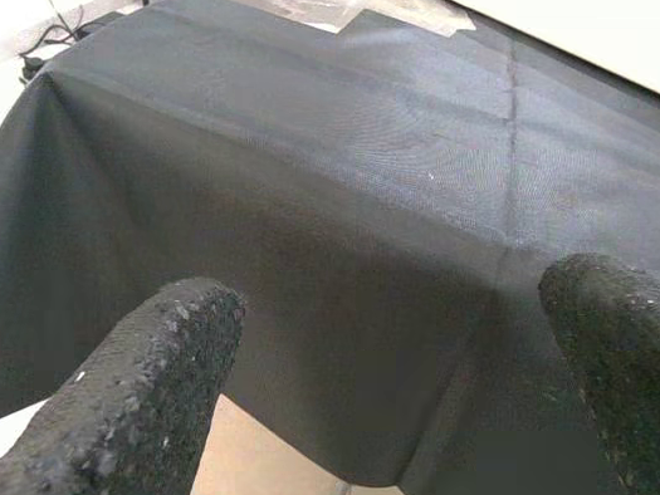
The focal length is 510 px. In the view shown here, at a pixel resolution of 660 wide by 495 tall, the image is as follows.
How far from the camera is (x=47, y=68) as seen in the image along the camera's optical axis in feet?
0.743

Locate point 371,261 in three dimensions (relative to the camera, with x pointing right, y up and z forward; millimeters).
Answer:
(17, -6, 206)

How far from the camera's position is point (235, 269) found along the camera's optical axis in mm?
233

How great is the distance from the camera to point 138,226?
0.806 ft

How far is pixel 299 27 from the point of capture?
11.79 inches

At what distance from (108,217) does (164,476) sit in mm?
206

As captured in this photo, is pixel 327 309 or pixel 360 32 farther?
pixel 360 32

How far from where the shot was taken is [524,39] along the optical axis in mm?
364

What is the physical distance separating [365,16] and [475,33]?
0.081 meters

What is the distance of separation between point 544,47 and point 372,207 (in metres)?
0.245

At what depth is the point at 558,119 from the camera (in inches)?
11.11

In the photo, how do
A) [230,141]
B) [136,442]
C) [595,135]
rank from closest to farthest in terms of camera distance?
[136,442], [230,141], [595,135]

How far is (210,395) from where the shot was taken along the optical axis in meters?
0.084

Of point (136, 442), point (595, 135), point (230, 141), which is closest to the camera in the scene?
point (136, 442)

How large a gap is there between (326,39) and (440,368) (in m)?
0.195

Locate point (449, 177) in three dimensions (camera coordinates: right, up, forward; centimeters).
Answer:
(5.3, 3.1, 22.1)

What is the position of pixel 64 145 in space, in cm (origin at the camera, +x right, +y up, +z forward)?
(-11.9, 4.6, 23.7)

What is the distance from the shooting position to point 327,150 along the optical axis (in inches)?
8.63

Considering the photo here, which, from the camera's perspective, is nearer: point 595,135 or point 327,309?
point 327,309

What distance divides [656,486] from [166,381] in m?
0.068

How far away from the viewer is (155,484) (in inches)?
2.59

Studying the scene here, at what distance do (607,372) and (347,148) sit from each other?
6.33 inches
